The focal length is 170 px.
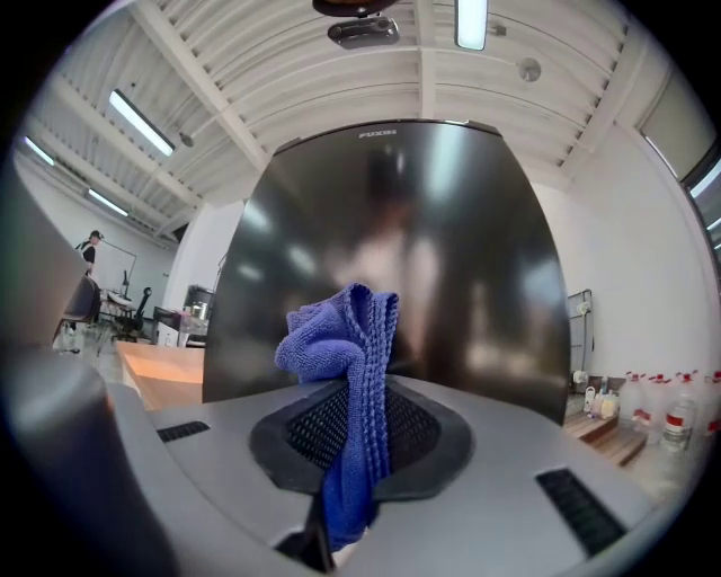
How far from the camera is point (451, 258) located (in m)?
0.13

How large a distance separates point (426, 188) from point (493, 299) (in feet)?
0.40

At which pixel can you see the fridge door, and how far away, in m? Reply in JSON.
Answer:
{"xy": [450, 247], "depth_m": 0.134}

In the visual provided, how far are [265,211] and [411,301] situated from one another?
8.55 inches

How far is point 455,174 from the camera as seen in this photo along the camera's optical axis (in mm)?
152

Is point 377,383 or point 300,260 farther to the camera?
point 300,260

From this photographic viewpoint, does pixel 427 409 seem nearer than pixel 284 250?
Yes

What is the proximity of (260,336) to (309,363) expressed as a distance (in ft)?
0.30

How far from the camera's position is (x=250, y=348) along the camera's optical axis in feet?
0.48

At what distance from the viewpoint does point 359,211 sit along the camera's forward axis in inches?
6.30

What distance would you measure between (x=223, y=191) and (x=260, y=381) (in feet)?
10.79

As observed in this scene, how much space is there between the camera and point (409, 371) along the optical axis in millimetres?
116

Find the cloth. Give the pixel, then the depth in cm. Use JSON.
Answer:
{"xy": [345, 339], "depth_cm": 10.0}

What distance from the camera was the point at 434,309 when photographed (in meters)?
0.12

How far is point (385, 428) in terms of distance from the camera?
0.07 m

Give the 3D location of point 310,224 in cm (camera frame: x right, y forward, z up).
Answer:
(-5.8, 16.9, 6.9)

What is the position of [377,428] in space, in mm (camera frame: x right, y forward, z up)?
(6, 73, -71)

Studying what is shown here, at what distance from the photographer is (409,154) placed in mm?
169

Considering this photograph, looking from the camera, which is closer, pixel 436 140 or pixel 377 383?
pixel 377 383
